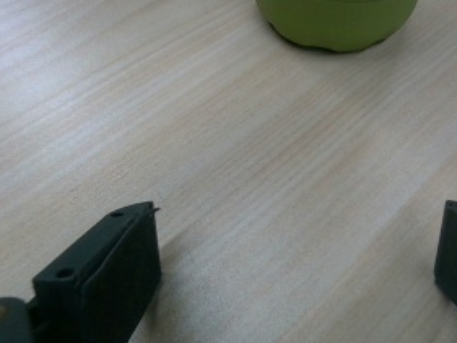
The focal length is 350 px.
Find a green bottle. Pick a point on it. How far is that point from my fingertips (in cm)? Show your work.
Where the fingertips would meet: at (300, 218), depth: about 11.4 cm
Green bottle: at (335, 18), depth: about 13.0 cm
Ahead = object depth - fingertip depth = 13.0 - 11.4 = 1.6 cm
Right of the fingertips: about 1.5 cm
Down from the fingertips: about -7.3 cm
Straight-line distance = sqrt(ahead^2 + right^2 + down^2) = sqrt(1.6^2 + 1.5^2 + (-7.3)^2) = 7.6 cm
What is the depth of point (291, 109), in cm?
13.4
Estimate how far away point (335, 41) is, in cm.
14.0
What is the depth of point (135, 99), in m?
0.136
